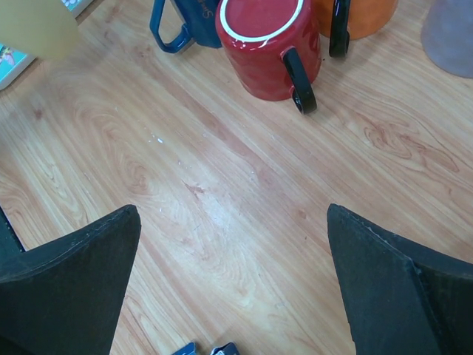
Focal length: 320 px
Quick one: fingertip distance to the red mug at pixel 268,33 (cm)?
Answer:
16.6 centimeters
Does the end effector have to travel left to line up with the yellow mug at pixel 31,25?
Answer:
yes
left or right for the handle at pixel 303,96
Answer:
right
